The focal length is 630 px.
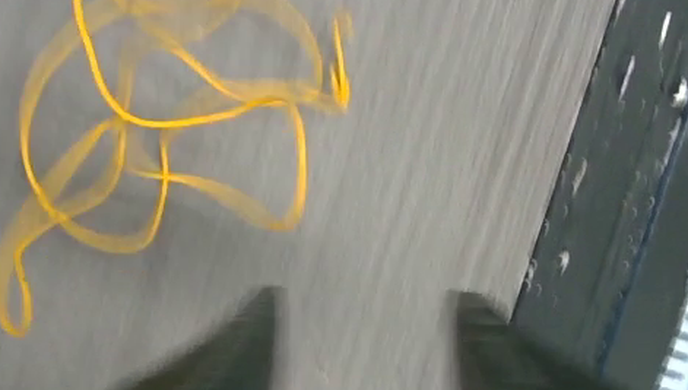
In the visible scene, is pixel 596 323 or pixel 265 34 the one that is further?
pixel 596 323

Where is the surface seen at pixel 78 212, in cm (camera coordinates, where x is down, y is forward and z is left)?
(0.7, 24.3, 9.9)

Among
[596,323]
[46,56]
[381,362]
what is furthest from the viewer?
[596,323]

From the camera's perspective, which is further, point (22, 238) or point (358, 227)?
point (358, 227)

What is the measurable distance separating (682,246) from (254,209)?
227 mm

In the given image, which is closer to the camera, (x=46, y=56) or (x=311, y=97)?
(x=46, y=56)

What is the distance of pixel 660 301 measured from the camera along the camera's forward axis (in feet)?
1.063

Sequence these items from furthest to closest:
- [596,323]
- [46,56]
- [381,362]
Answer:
1. [596,323]
2. [381,362]
3. [46,56]

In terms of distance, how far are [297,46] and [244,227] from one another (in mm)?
76

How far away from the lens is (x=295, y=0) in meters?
0.258

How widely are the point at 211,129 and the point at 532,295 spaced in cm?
17.0

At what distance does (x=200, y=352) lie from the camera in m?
0.101

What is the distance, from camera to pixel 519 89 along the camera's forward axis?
0.291 m

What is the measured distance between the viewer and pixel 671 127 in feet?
1.037

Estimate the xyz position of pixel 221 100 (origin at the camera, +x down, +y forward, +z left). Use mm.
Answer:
(-37, 254, 48)

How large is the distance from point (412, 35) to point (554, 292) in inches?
5.62

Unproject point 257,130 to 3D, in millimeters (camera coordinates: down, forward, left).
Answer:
(-26, 259, 34)

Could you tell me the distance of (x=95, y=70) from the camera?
0.787 ft

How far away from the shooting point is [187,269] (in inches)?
10.09

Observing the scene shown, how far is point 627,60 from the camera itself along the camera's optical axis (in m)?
0.305

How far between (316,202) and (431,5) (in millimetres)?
99

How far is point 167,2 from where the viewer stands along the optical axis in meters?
0.245
